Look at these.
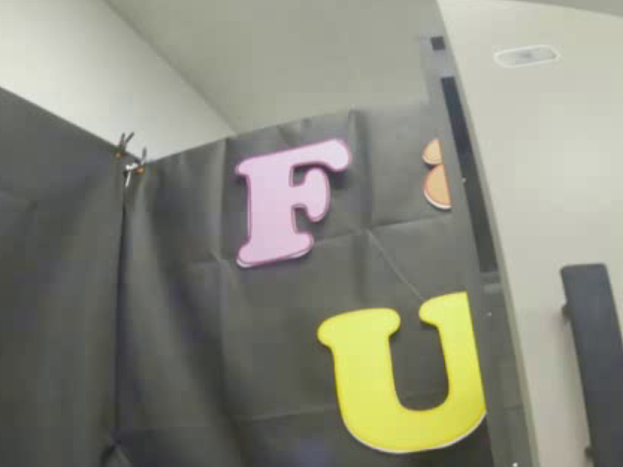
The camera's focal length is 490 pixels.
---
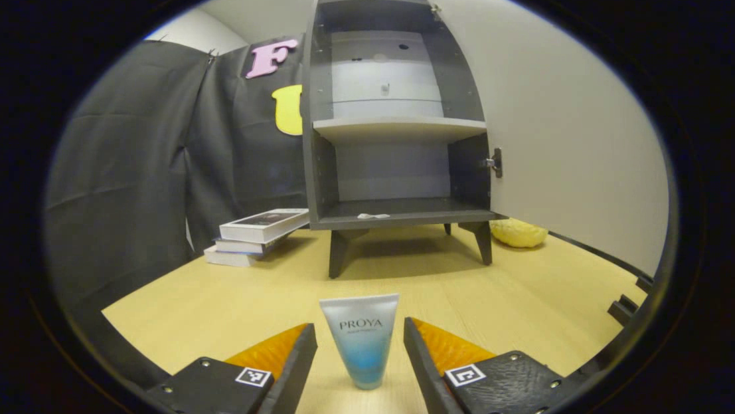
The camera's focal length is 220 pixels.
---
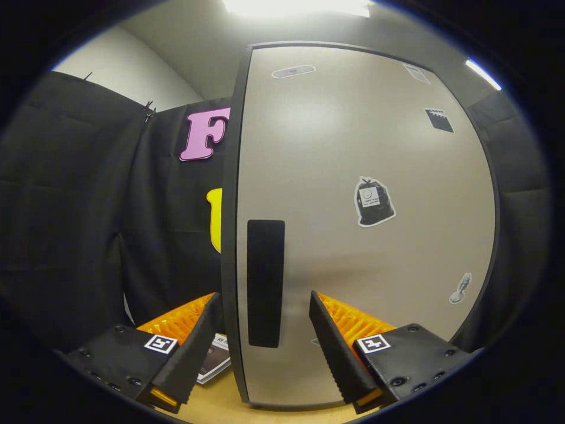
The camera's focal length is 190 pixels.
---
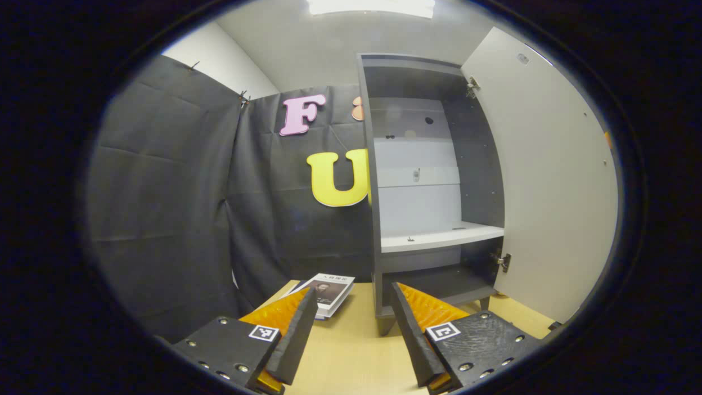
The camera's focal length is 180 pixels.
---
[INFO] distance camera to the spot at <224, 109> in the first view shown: 3058 mm
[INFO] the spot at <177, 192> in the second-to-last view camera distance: 754 mm
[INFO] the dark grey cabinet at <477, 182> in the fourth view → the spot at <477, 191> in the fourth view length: 38 mm
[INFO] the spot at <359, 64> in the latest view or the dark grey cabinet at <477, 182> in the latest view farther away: The dark grey cabinet at <477, 182> in the latest view
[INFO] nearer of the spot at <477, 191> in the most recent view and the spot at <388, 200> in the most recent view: The spot at <477, 191> in the most recent view
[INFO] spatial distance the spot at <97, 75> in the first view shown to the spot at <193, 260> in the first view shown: 1345 mm
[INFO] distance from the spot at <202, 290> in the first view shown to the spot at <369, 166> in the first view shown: 532 mm
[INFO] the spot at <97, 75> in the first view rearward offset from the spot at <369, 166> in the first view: 694 mm
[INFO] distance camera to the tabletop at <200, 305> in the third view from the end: 290 mm
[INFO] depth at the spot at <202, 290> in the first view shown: 1134 mm
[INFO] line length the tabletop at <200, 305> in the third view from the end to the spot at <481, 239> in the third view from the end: 642 mm
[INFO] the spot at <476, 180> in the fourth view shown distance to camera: 545 mm
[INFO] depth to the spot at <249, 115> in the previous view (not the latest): 201 mm
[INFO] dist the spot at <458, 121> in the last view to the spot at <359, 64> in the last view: 477 mm
